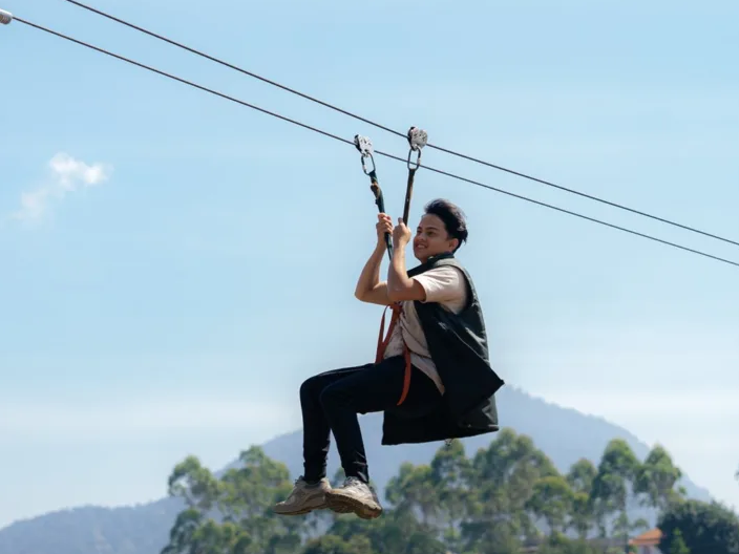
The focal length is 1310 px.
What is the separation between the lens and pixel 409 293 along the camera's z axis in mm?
8305

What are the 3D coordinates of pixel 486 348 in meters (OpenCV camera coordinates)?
(0.79, 0.48, 8.78)

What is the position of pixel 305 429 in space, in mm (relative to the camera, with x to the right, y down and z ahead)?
(-435, 1046, 8940)

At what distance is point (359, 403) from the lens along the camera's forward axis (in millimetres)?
8741

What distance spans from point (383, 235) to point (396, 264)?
0.53 m

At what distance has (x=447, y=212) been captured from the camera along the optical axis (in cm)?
893

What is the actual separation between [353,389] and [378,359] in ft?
1.09

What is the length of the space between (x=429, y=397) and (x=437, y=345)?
0.42 meters

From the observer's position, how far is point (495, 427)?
899 centimetres

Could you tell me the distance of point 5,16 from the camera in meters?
8.61

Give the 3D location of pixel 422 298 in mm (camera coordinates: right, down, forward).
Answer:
(340, 139, 8398)

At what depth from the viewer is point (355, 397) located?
873 centimetres

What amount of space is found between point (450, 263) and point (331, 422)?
1.32 metres

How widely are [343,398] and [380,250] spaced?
103 cm

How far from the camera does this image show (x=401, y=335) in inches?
350

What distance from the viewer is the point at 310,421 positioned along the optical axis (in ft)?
29.3

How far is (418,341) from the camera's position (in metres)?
8.79

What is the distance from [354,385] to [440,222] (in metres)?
1.25
